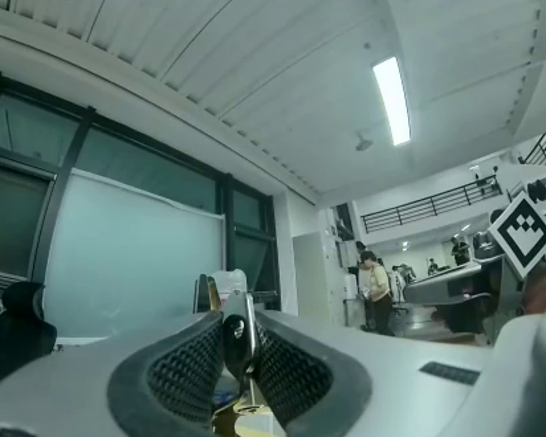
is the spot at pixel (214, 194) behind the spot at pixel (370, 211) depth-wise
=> No
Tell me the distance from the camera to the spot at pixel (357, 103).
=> 1.91 m
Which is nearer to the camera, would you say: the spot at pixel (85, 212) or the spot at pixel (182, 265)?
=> The spot at pixel (85, 212)
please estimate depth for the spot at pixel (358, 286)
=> 3.43 m
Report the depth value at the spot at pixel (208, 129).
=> 1.79 m
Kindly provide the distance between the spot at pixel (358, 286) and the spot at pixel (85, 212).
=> 3.91 m
